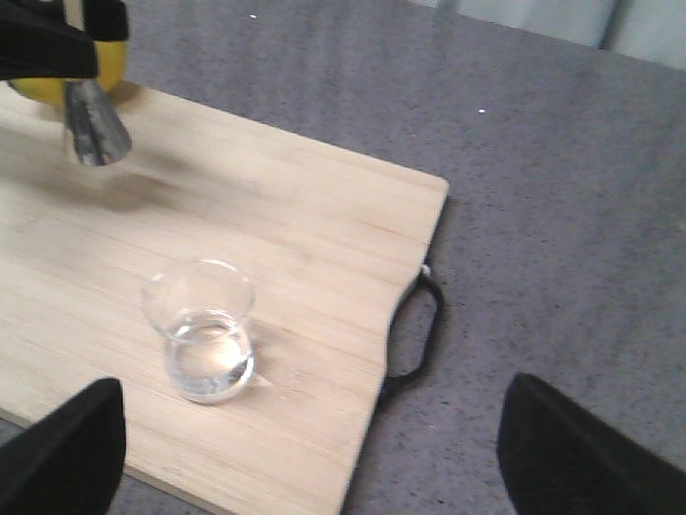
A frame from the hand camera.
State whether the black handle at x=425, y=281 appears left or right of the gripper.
Right.
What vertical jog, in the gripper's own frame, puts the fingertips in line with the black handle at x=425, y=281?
6.8 centimetres down.
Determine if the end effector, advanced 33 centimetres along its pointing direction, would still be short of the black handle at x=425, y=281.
No.
